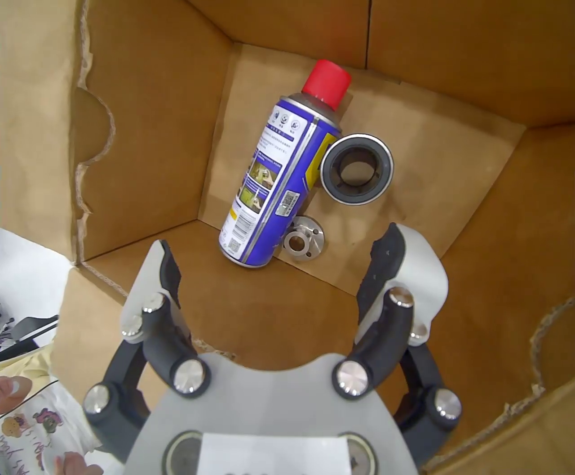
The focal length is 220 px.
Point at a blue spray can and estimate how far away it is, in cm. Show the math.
Position in the image: (279, 180)
Opposite edges: (231, 260), (337, 65)
Size in the image = √((337 - 231)² + (260 - 65)²) = 222 px
Real size ≈ 19.2 cm
Distance from the camera = focal length × real size / size in the image = 220 × 19.2 / 222 = 19.0 cm
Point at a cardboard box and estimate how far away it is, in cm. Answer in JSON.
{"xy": [148, 112], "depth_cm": 17.2}
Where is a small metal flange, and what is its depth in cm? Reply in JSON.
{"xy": [304, 243], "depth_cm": 23.9}
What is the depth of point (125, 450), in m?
0.05
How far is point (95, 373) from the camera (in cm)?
16.7
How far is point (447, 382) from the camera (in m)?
0.13
